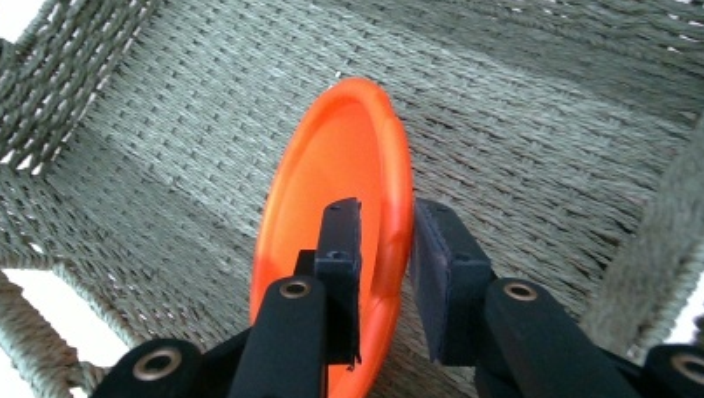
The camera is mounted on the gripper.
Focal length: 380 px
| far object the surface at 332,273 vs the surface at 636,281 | surface at 636,281 |
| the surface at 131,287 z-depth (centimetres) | 22 |
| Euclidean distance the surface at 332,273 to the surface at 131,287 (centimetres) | 19 |
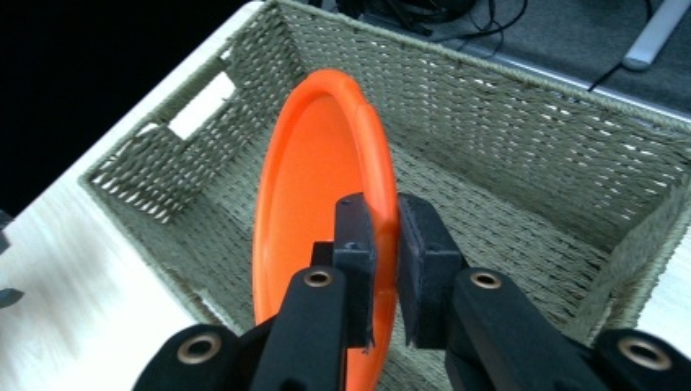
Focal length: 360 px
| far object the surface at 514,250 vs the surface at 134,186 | surface at 134,186 |
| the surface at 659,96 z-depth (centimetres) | 118 |
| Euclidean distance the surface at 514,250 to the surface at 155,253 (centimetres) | 29 |
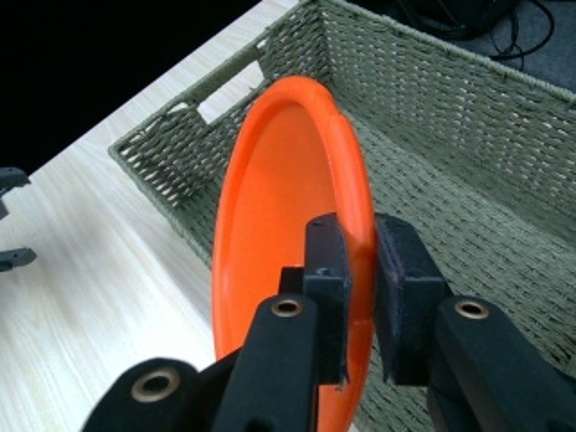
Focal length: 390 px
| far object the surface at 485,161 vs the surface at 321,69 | surface at 321,69 |
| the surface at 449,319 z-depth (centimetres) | 6 |
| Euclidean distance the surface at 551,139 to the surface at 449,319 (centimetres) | 30 |
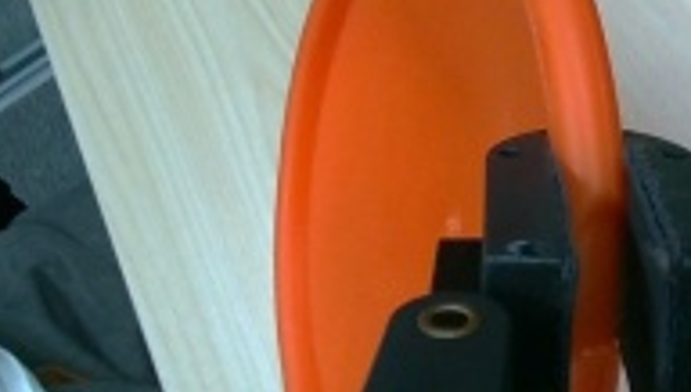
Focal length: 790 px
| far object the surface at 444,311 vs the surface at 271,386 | surface at 271,386 |
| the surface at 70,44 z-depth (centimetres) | 34 |
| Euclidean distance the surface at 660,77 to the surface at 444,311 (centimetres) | 17 |
